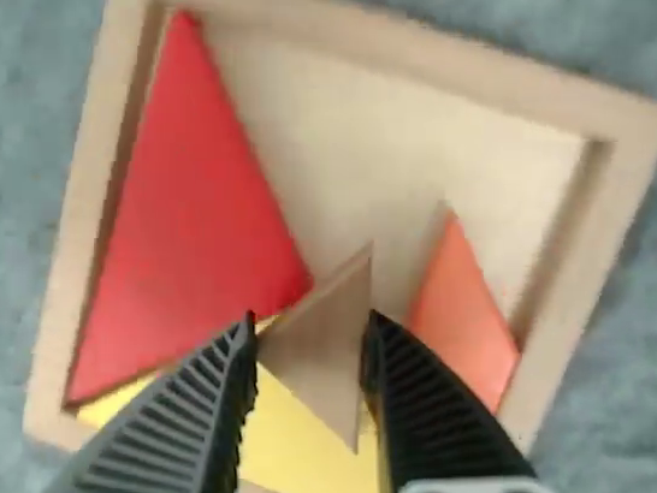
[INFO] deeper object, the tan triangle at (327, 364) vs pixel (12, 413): pixel (12, 413)
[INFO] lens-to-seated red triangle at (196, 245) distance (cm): 13
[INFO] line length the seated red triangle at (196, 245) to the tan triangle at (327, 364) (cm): 4
